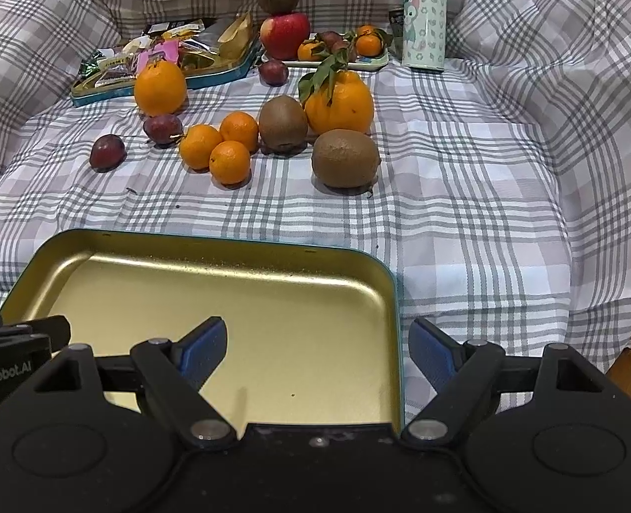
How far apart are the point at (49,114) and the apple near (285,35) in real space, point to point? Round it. Estimated: 0.40 meters.
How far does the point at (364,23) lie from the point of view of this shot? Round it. The camera is 0.54 meters from the point at (364,23).
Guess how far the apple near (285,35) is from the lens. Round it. The apple near (285,35) sits about 0.46 meters away.
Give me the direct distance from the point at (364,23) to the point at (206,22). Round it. Straight line: 0.28 meters.
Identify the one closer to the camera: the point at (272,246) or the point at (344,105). The point at (272,246) is nearer.
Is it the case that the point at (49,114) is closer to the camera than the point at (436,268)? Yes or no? No
